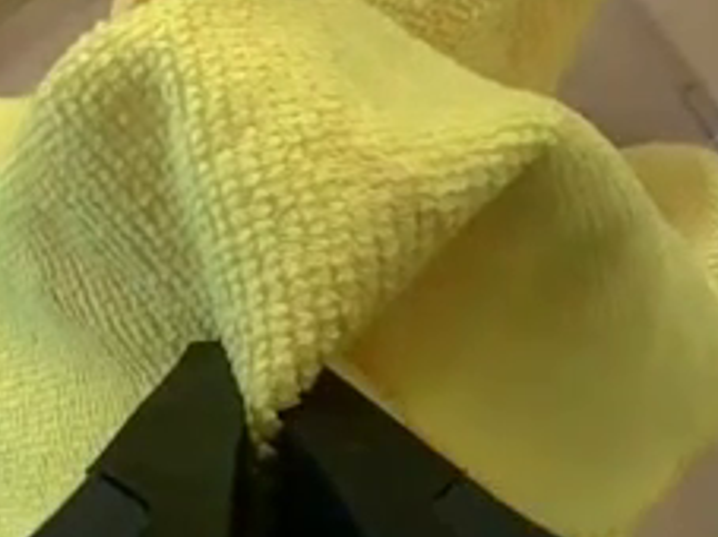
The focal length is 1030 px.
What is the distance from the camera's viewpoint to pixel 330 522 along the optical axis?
2.96 inches

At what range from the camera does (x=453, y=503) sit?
0.074 metres

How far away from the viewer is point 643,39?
28.5 cm

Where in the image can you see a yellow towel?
(232, 314)

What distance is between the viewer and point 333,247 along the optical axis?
103mm

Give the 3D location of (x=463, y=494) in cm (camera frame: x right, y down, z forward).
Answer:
(0.7, 1.6, 7.6)

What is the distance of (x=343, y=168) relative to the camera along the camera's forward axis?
107mm

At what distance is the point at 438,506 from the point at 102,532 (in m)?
0.023

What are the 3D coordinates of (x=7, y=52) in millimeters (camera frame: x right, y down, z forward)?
(-102, -64, 286)

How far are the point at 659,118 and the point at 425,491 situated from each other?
0.229m

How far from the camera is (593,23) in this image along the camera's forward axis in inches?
11.25

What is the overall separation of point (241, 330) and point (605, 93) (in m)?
0.207

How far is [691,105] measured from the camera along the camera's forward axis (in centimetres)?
28.5

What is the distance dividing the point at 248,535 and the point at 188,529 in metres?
0.025

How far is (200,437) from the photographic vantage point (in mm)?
81
